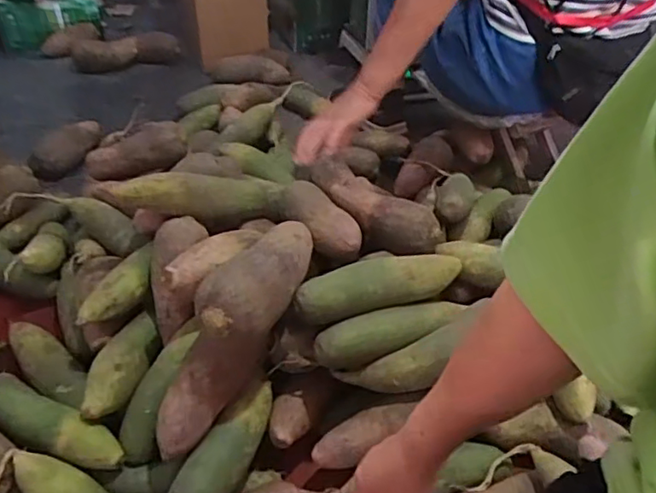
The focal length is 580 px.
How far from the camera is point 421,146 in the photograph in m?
1.147

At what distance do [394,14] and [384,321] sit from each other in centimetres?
40.4

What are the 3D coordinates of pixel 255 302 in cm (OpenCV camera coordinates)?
(-7.3, 5.7, 58.9)

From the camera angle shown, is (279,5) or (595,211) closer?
(595,211)

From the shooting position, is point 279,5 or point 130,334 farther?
point 279,5

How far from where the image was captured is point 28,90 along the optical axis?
1.581 meters

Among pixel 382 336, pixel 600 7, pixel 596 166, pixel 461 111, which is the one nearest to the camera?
pixel 596 166

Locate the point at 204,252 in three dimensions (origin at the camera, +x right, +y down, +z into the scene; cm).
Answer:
(-14.3, 0.7, 68.0)

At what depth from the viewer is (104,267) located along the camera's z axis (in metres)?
0.819

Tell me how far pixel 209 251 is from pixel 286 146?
1.885 ft

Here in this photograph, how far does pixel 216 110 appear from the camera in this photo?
1333 mm

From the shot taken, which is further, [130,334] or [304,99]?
[304,99]

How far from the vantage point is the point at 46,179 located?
46.15 inches

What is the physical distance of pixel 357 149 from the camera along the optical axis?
1.155 metres

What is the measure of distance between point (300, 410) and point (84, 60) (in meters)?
1.283

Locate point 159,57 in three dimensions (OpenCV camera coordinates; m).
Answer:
(-0.470, -0.525, 1.639)

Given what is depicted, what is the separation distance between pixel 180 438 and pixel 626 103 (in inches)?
21.23

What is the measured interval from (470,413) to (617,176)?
0.233 metres

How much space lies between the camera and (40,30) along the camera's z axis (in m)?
1.679

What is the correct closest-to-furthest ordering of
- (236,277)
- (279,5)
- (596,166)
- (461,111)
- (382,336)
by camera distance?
(596,166)
(236,277)
(382,336)
(461,111)
(279,5)

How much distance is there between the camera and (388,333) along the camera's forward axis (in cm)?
66.5

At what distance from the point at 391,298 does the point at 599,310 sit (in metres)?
0.439

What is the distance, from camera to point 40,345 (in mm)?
777
